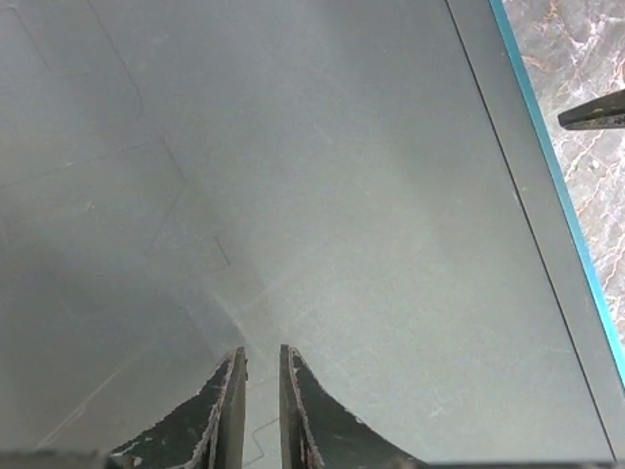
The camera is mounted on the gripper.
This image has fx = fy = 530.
Verify: TCP axis passes within 2 in of the teal strip. -> no
Distance the end effector must still advance to come level with the teal strip in inches? -> about 3.3 in
